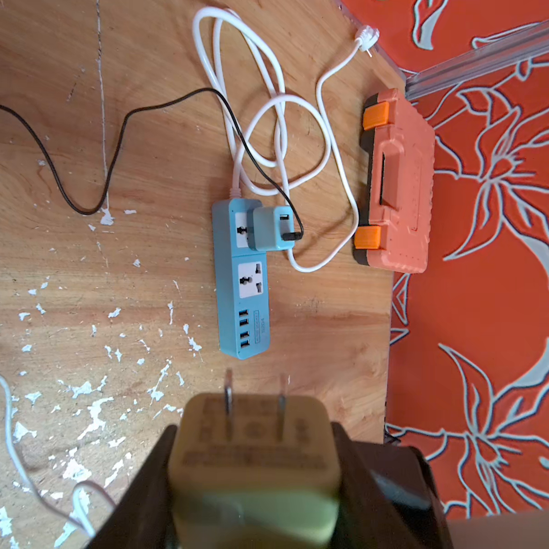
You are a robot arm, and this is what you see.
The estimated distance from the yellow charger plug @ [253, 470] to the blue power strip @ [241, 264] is 0.256 m.
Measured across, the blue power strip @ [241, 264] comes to 0.057 m.
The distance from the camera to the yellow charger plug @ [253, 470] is 0.069 m.
